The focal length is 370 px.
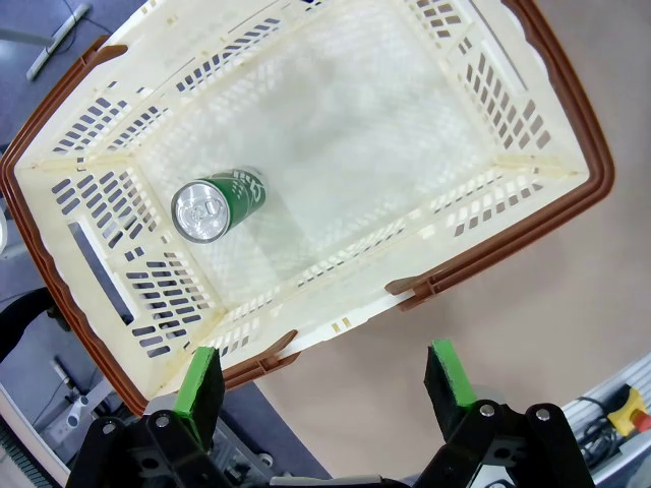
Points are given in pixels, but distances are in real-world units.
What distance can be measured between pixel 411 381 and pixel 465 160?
278 millimetres

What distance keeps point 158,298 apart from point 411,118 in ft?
1.04

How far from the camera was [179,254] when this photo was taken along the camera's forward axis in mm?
416

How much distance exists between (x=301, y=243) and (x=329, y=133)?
0.12 metres

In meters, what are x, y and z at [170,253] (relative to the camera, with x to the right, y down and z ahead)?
(-0.177, 0.003, 0.402)

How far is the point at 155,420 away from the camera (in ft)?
0.30

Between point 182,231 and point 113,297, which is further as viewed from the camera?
point 113,297

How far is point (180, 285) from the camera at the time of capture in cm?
39.0

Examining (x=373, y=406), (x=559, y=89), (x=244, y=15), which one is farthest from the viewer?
(x=373, y=406)

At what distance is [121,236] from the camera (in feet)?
1.11

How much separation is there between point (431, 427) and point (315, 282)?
0.941 ft

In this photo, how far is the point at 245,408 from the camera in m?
1.53

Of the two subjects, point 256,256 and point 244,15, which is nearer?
point 244,15

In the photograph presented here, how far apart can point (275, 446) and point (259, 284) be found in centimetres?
145.3

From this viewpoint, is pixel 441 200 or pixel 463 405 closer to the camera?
pixel 463 405

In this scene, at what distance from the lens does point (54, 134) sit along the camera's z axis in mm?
238

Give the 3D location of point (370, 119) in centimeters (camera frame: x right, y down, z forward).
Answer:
(4.9, -13.8, 36.8)

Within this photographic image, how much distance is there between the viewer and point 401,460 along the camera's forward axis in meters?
0.48

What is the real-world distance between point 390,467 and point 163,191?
0.51m

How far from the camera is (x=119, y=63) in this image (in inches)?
8.51

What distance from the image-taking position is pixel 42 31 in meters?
1.18

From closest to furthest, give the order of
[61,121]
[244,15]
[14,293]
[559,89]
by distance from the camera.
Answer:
[559,89] → [61,121] → [244,15] → [14,293]

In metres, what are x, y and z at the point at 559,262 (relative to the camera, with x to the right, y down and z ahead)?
(0.282, 0.014, 0.379)
